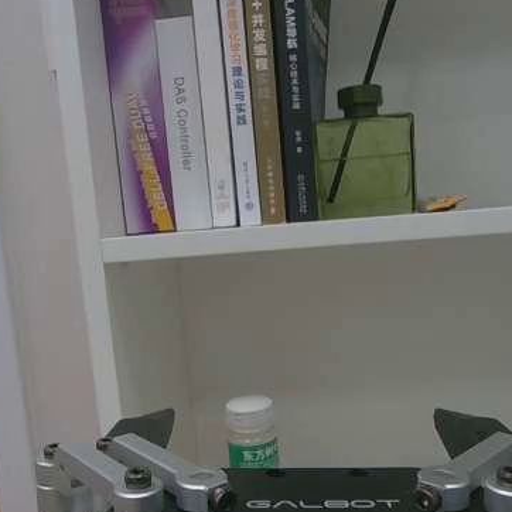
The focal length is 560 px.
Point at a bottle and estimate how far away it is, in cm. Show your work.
Location: (248, 415)
Edges: (228, 435), (274, 430)
Size in the image = sqrt((274 - 228)**2 + (435 - 430)**2) = 46 px
Actual size ~ 3.7 cm
Depth = focal length * actual size / size in the image = 560 * 3.7 / 46 = 45.0 cm
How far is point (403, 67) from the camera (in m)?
0.613
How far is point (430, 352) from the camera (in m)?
0.652
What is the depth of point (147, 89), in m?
0.451
